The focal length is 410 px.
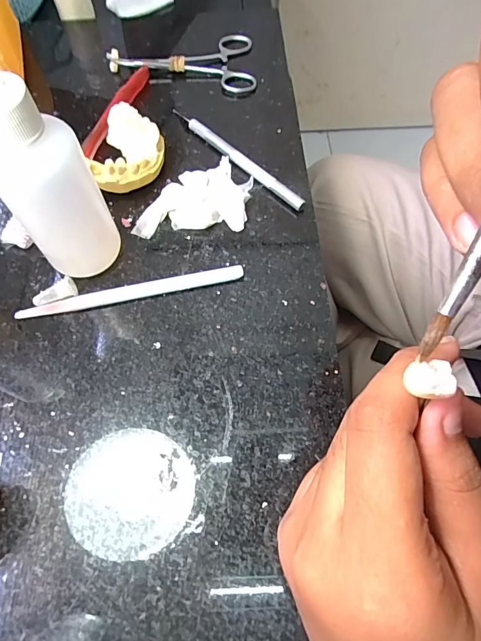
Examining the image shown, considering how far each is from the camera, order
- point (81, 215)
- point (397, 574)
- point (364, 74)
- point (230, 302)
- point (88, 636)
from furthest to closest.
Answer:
1. point (364, 74)
2. point (230, 302)
3. point (81, 215)
4. point (88, 636)
5. point (397, 574)

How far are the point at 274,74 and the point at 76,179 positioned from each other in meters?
0.222

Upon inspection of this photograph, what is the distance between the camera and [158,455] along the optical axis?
0.212 metres

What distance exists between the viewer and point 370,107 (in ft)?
4.391

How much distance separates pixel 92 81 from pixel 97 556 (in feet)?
1.526

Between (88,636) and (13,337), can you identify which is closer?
(88,636)

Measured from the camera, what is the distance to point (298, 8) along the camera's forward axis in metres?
1.047

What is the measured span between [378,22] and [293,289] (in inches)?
44.62

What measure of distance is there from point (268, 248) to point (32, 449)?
7.10 inches

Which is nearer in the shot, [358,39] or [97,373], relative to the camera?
[97,373]

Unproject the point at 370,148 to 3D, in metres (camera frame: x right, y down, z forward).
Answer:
(0.463, -0.615, 1.478)

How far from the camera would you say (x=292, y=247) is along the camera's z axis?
26.7 centimetres

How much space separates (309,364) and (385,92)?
4.445 ft

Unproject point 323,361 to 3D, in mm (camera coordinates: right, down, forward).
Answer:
(47, 23, 234)

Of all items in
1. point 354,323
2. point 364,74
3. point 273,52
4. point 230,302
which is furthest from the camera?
point 364,74

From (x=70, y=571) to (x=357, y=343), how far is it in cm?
36.8

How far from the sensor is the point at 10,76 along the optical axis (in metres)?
0.167

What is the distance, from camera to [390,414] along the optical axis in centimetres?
11.0

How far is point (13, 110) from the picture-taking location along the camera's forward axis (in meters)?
0.164

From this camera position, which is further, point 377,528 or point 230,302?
point 230,302

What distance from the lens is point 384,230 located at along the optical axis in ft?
1.293

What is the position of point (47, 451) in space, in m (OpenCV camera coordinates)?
(-0.101, 0.069, 0.212)

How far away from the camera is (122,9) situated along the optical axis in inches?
16.54
